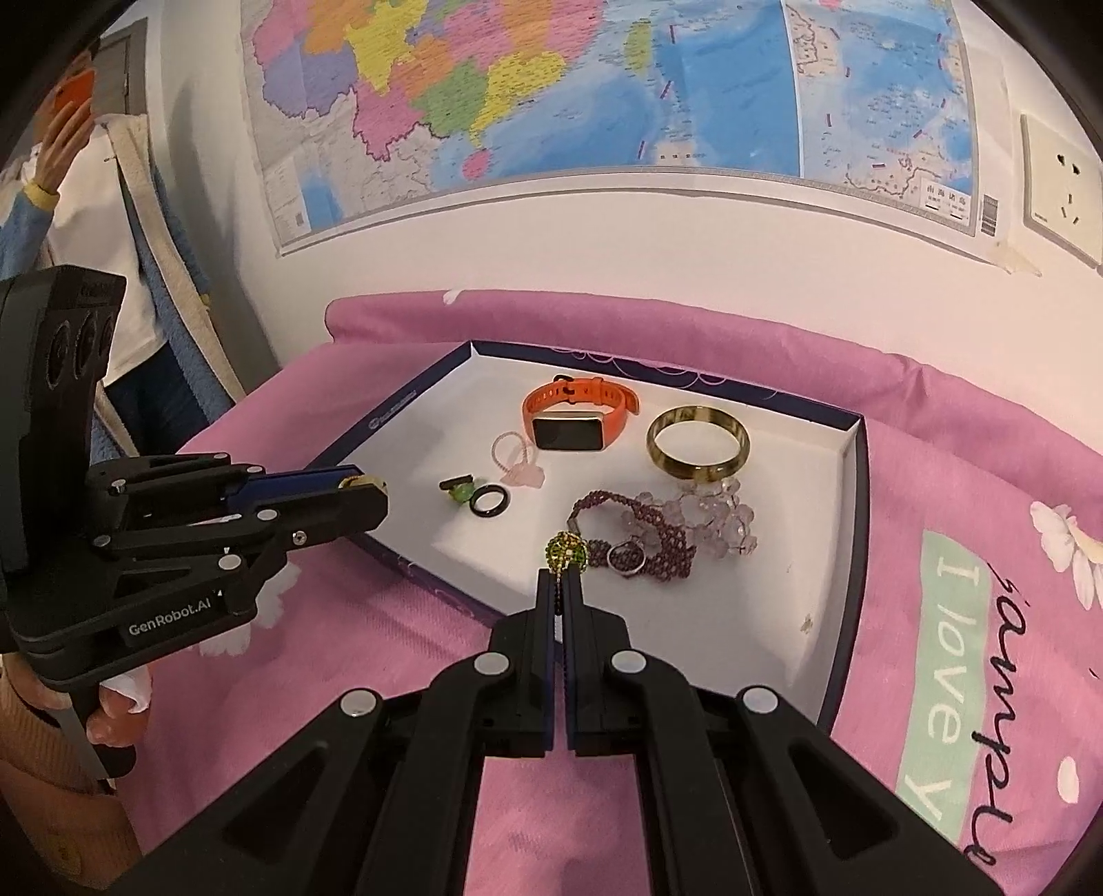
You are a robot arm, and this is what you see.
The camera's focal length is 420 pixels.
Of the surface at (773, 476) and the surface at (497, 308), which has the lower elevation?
the surface at (773, 476)
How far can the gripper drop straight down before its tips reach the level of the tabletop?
2.0 inches
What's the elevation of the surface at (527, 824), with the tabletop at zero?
0.0 inches
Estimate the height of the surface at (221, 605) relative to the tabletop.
3.8 inches
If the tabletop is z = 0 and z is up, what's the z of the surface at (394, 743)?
3.7 inches
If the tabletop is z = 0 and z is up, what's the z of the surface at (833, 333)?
1.5 inches
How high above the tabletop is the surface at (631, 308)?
1.3 inches
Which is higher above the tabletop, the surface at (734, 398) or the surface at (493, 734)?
the surface at (493, 734)
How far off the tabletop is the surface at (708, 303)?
1.6 inches
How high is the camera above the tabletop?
6.5 inches
